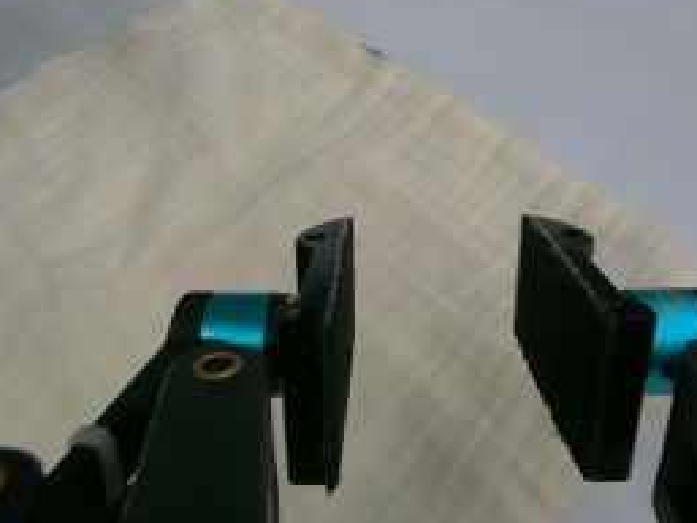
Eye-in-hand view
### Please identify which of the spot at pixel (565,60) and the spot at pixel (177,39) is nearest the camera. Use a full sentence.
Of the spot at pixel (565,60) and the spot at pixel (177,39), nearest the camera position is the spot at pixel (565,60).

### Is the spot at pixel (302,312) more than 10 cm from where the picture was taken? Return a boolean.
False

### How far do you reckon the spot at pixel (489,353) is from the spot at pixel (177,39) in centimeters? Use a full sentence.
The distance separating the spot at pixel (489,353) and the spot at pixel (177,39) is roughly 20.3 cm.

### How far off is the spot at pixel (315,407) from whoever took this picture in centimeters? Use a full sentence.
In this image, the depth of the spot at pixel (315,407) is roughly 7.6 cm.

